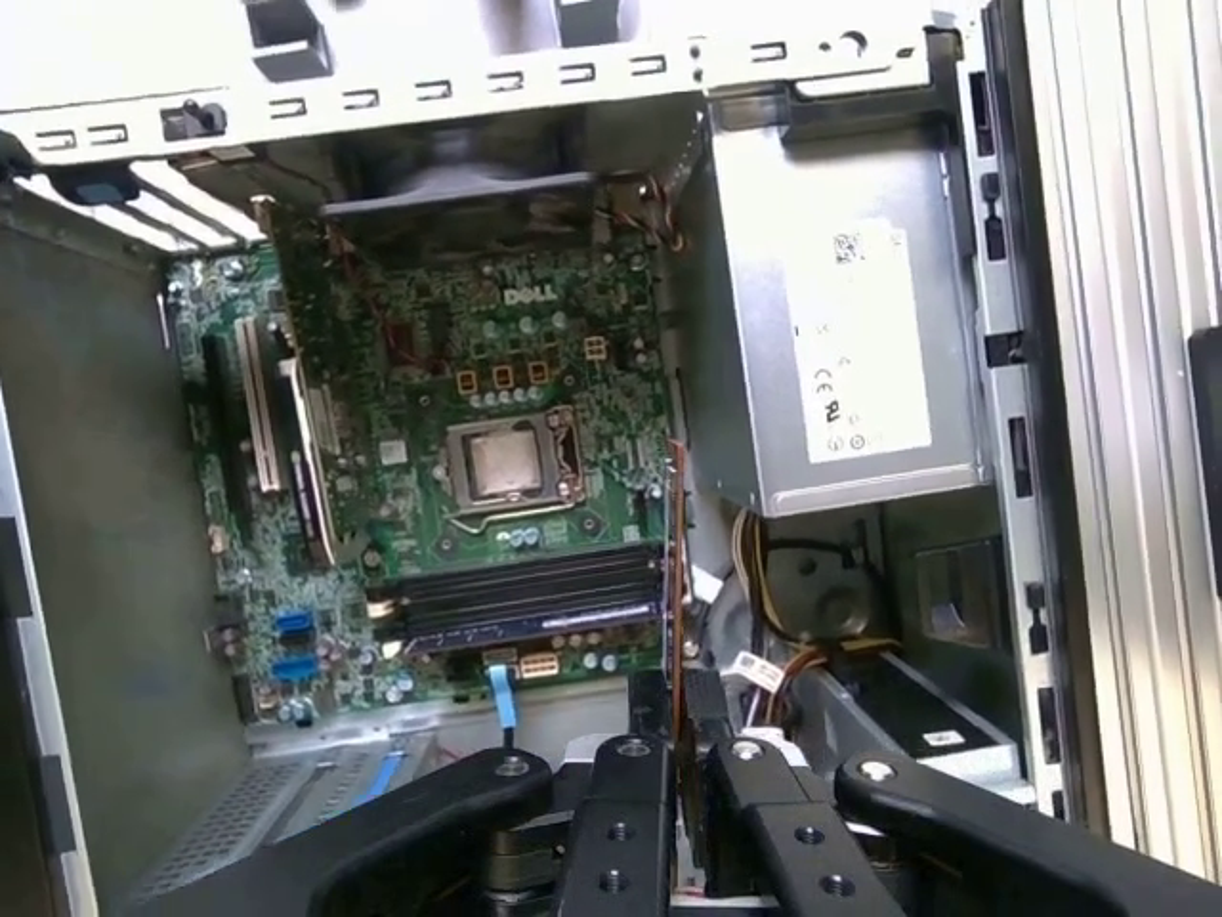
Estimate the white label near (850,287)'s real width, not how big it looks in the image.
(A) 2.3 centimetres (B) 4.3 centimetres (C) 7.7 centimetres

B

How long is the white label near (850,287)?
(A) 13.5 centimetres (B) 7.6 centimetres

B

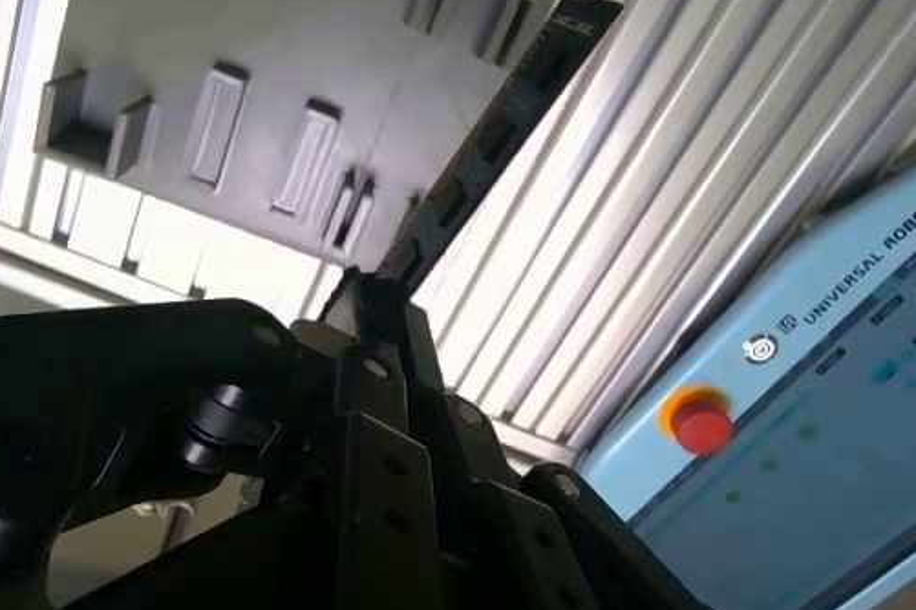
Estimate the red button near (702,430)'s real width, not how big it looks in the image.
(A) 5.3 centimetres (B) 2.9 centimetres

B

